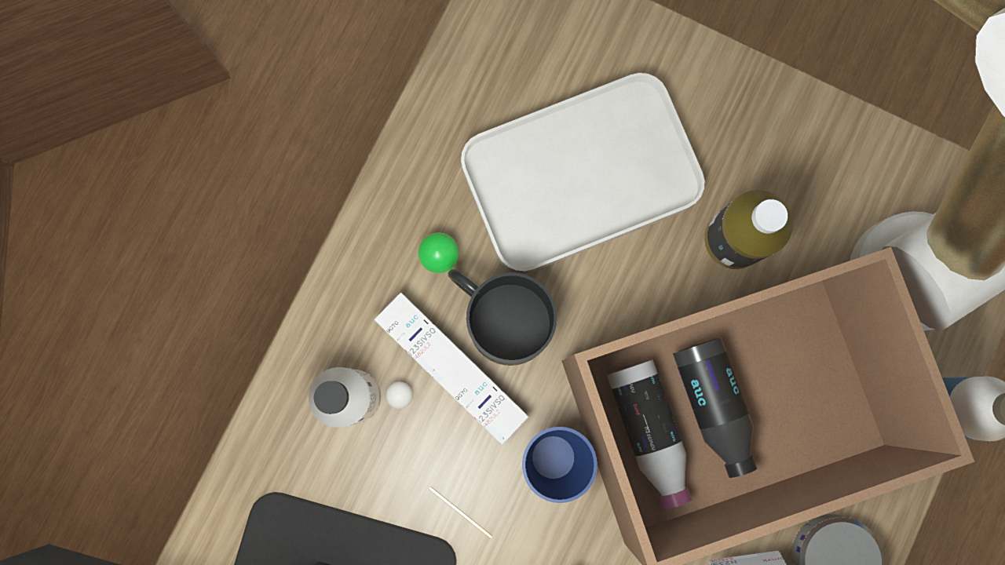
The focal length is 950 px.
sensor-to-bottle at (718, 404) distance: 37.2 in
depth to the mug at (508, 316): 39.6 in
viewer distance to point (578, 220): 40.1 in
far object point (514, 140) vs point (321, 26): point (321, 26)
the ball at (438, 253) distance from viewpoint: 38.3 in
